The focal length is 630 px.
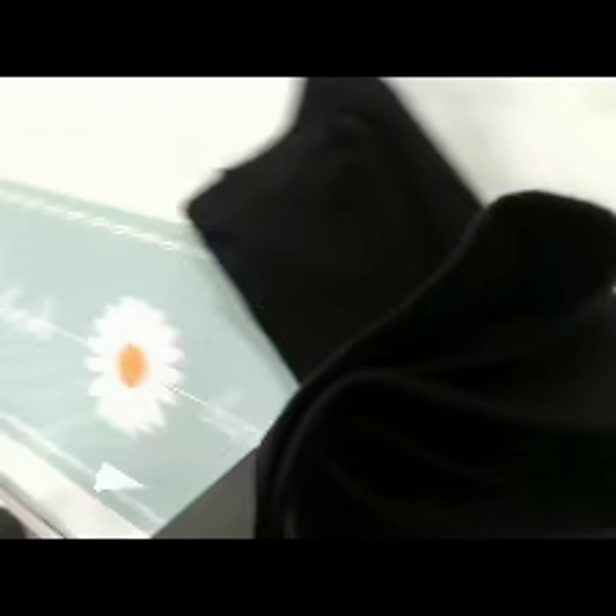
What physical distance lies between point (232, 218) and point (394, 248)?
13.6 cm

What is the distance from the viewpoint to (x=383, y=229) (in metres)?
0.42

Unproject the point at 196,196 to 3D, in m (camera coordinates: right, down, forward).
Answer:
(-0.058, -0.120, 0.518)

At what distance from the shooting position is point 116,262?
57.9cm

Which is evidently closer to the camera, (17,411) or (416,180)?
(416,180)

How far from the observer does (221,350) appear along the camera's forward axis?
1.652ft

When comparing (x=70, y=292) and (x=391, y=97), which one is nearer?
(x=391, y=97)

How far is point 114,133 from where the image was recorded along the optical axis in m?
0.58

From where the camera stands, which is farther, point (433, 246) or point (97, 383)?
point (97, 383)

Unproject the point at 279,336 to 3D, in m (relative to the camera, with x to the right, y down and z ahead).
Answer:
(0.009, -0.004, 0.463)

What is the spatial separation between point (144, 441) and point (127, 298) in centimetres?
13.0

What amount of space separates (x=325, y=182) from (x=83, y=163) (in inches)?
11.02

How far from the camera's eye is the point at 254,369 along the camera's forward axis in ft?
1.58

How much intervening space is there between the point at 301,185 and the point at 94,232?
0.24 m

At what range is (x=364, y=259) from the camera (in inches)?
16.77

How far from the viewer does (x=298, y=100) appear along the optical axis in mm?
461

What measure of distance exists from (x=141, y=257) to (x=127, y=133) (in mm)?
115

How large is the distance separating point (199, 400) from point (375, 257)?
0.19 metres

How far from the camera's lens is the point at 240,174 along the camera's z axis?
48.8 cm

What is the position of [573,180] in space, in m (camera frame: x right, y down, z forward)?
(0.170, -0.090, 0.351)

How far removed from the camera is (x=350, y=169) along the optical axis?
430mm
